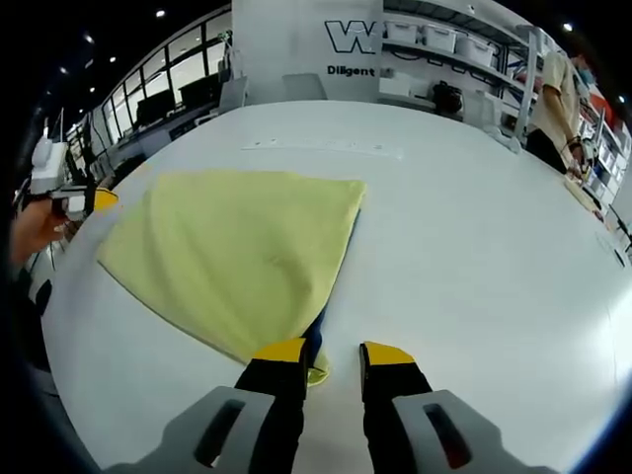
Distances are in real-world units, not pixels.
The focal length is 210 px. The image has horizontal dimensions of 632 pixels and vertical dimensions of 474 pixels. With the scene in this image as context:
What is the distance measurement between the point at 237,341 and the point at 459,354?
0.494 ft

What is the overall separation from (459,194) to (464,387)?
0.777 ft

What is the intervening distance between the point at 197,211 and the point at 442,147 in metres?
0.46

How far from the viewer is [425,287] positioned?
14.6cm

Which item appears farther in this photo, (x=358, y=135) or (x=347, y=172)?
(x=358, y=135)

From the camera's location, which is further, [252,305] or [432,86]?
[432,86]

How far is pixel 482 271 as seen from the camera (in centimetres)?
15.3

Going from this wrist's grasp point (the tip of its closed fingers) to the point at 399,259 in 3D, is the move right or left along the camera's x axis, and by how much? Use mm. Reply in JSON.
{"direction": "right", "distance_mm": 48}

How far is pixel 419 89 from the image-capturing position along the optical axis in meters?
1.50

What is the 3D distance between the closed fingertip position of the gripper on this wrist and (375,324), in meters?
0.02

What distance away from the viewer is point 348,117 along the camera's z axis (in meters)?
0.50

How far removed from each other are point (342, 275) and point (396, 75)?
2147 mm

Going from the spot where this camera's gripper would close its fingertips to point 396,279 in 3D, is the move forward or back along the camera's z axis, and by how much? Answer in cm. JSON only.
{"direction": "forward", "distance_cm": 2.4}

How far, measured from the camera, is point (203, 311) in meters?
0.13

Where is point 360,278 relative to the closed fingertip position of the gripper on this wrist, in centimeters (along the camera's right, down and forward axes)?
(1.3, -3.1, 2.6)

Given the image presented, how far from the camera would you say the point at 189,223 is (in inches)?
7.52

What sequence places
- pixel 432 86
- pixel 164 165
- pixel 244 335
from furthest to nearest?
pixel 432 86 > pixel 164 165 > pixel 244 335

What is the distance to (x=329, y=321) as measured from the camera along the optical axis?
0.13 m

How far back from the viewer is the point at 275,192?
222mm

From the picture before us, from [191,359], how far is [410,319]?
0.16 meters

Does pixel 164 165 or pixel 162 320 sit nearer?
pixel 162 320

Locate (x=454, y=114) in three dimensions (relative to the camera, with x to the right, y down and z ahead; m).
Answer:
(1.123, -1.184, 1.316)

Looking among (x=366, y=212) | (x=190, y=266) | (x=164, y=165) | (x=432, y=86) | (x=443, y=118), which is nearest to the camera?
(x=190, y=266)

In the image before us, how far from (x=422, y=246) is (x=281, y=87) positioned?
2.62 metres

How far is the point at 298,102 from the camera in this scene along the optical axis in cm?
73.0

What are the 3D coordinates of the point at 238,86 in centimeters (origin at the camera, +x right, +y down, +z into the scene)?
(-86.8, -154.7, 141.5)

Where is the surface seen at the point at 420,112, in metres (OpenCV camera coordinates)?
(0.371, -0.547, 0.654)
